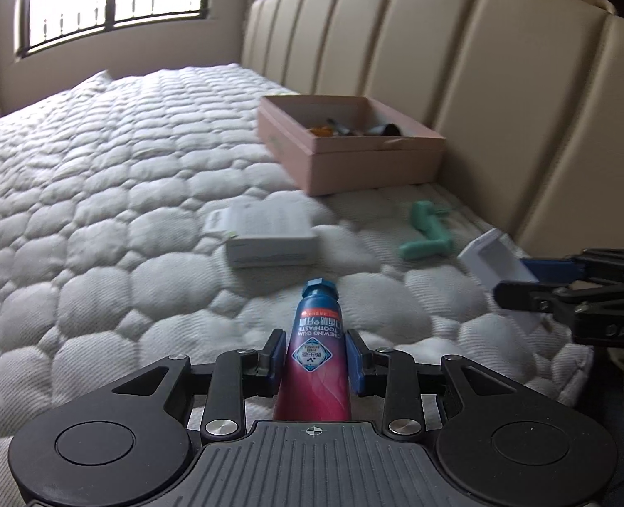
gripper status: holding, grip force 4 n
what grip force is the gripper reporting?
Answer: the gripper is reporting a grip force of 4 n.
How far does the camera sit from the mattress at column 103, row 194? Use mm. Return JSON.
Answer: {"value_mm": 294}
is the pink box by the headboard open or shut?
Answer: the pink box is open, with a few things visible inside.
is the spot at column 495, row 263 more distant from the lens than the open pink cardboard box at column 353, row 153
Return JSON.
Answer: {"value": false}
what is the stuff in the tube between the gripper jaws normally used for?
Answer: brushing teeth
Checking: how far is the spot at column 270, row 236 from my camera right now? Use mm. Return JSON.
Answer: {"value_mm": 221}
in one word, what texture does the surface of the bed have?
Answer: quilted
